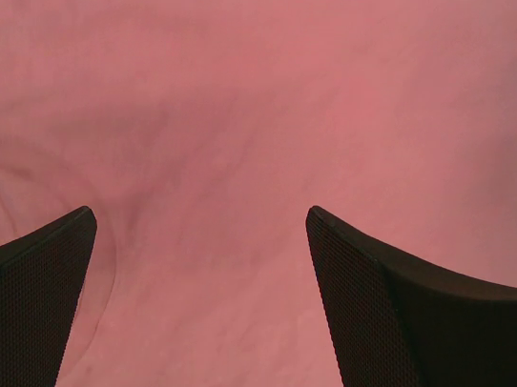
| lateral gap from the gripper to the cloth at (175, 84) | Left 2.1 cm. |
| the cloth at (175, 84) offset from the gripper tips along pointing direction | 13.4 cm. |
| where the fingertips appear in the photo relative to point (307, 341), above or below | Above. |
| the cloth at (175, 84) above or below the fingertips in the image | Above. |
